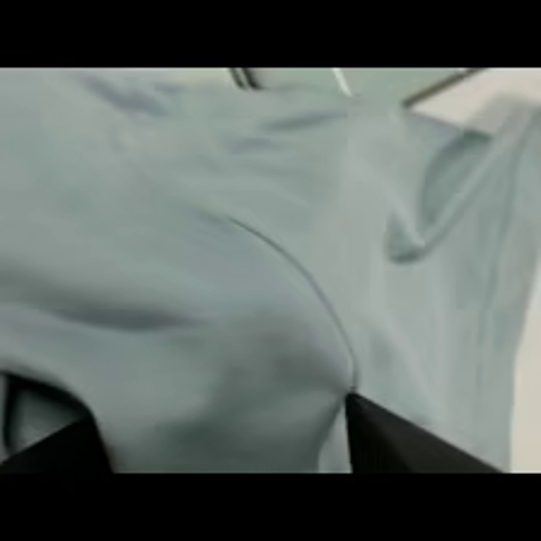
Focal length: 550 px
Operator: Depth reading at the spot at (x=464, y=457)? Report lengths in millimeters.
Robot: 141 millimetres.
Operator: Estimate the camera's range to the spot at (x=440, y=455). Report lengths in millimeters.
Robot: 142 millimetres.
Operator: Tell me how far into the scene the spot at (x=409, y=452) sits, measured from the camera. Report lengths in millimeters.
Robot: 146 millimetres.
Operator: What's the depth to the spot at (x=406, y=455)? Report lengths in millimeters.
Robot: 146 millimetres.
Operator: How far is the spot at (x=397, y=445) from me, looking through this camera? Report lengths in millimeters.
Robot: 152 millimetres.
